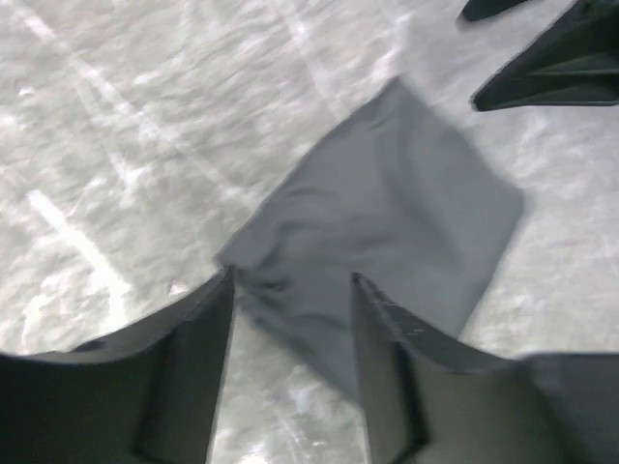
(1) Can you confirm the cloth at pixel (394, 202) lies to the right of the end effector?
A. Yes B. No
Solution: A.
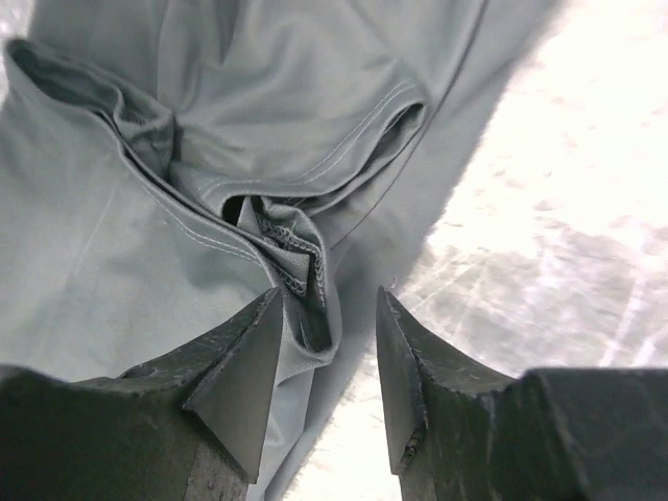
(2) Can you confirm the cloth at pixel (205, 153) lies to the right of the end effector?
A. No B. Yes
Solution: A.
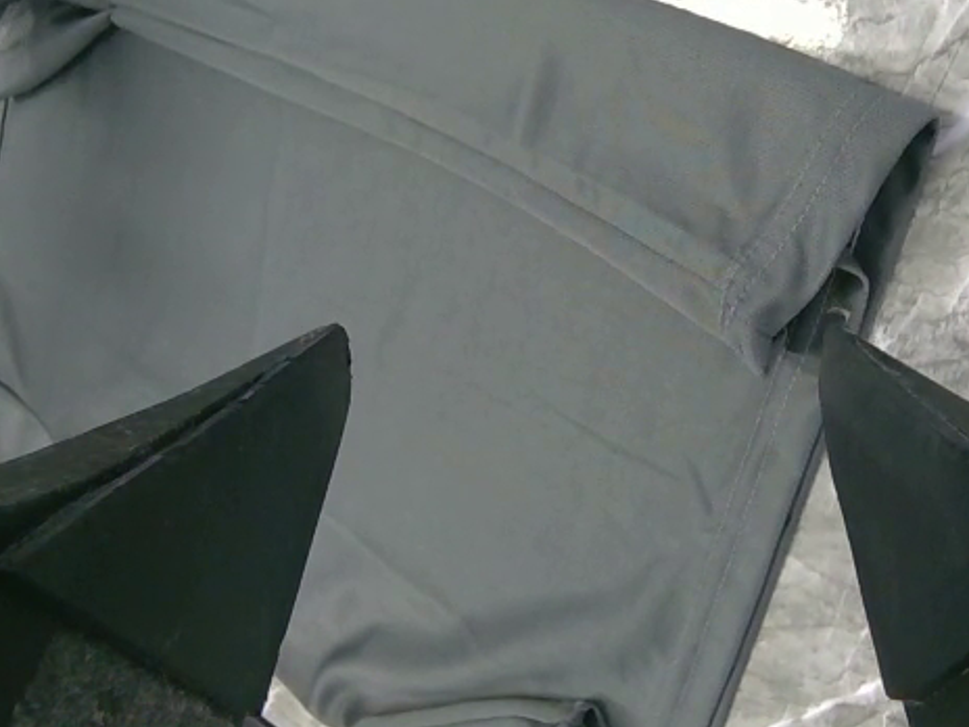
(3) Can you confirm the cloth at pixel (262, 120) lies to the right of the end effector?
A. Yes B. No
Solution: B.
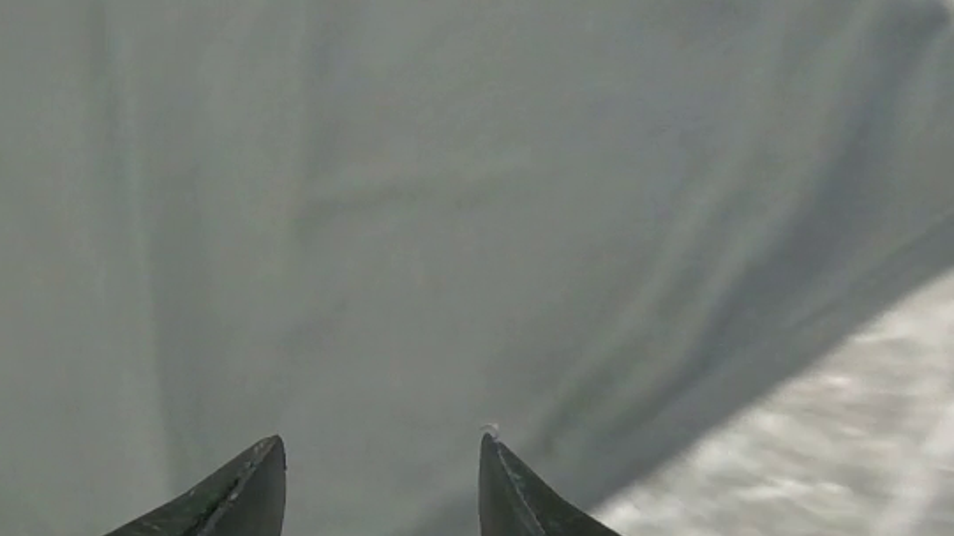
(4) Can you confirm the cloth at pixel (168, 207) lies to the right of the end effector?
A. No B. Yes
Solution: A.
